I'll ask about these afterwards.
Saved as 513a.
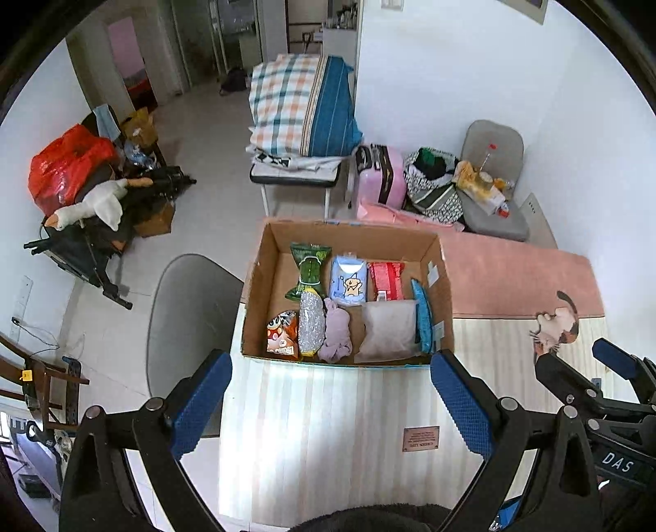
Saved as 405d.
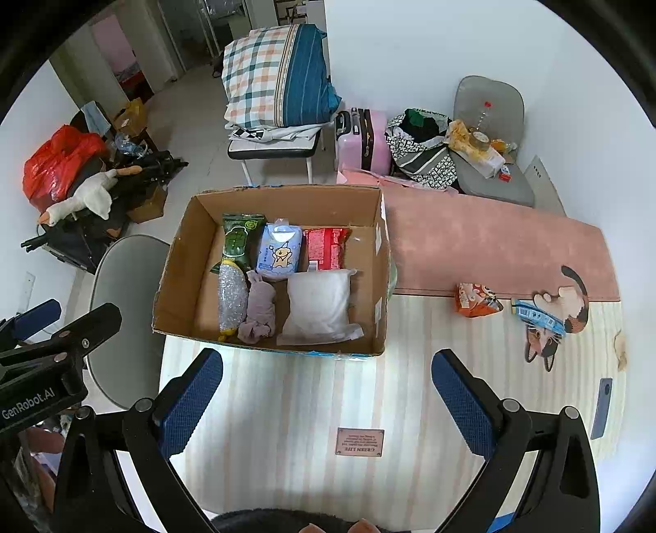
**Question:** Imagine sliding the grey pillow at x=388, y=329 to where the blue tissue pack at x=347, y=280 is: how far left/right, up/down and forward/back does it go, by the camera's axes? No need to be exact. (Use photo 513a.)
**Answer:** 0.06m left, 0.08m up and 0.08m forward.

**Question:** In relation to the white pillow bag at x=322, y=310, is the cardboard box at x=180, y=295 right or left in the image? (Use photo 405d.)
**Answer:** Left.

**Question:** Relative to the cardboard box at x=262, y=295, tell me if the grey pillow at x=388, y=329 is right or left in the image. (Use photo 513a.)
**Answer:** Right.

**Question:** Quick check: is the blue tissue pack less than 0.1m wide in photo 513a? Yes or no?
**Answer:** Yes.

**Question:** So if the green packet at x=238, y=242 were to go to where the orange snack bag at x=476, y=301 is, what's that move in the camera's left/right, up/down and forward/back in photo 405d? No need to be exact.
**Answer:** 0.39m right, 0.10m down and 0.06m back.

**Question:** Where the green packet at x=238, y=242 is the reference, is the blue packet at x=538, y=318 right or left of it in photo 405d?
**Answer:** Right.

